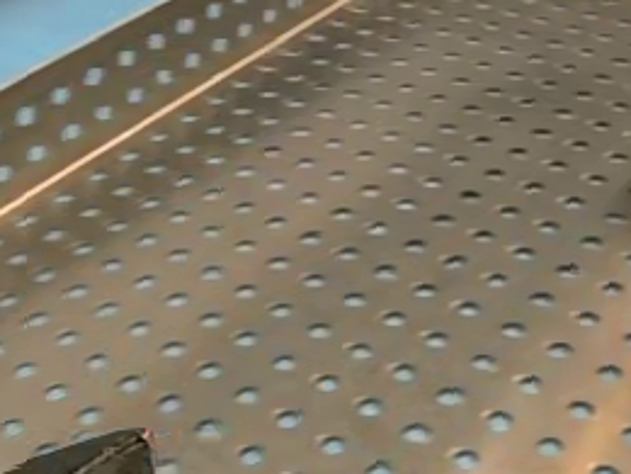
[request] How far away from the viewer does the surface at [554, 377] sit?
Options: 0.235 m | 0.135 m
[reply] 0.235 m
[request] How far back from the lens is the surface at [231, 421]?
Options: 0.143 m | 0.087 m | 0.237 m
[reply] 0.237 m
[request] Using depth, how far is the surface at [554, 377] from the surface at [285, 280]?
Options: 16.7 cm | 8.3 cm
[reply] 8.3 cm
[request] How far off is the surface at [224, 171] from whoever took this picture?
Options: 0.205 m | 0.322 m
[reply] 0.322 m
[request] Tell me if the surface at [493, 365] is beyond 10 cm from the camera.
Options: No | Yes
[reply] Yes
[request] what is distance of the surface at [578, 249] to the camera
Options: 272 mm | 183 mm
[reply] 272 mm
